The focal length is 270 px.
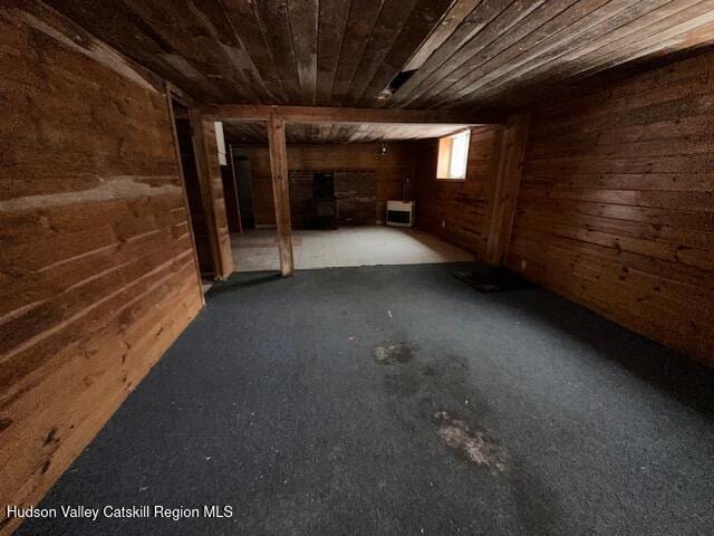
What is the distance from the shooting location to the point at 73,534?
1.03 metres

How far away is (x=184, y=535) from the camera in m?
1.03

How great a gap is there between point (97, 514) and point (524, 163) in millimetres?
4752

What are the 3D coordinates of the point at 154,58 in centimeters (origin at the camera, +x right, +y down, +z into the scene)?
(-142, -147, 191)

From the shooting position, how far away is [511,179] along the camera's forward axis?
378cm

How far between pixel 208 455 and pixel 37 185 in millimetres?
1433

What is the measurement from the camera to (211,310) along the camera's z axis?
2.81 metres

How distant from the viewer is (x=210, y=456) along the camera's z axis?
52.1 inches

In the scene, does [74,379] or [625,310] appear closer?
[74,379]

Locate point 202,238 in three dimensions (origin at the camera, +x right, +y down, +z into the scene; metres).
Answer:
(-2.04, -0.39, 3.58)

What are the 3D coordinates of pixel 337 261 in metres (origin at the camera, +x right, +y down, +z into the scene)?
(-0.32, -0.10, 4.48)

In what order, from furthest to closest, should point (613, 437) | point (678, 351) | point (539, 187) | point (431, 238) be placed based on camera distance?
1. point (431, 238)
2. point (539, 187)
3. point (678, 351)
4. point (613, 437)

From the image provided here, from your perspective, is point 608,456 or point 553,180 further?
point 553,180

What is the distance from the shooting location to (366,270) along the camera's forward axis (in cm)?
400

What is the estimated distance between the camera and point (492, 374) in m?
1.87

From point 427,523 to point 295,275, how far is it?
315 cm

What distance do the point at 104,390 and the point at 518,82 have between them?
3.83m

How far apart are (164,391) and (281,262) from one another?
2.21 metres

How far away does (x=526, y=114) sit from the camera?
11.4 ft

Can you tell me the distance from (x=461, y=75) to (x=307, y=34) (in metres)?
1.39

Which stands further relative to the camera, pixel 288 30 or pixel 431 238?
pixel 431 238

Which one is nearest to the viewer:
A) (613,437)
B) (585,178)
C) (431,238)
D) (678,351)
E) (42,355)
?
(42,355)

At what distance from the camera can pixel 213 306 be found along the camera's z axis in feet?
9.53
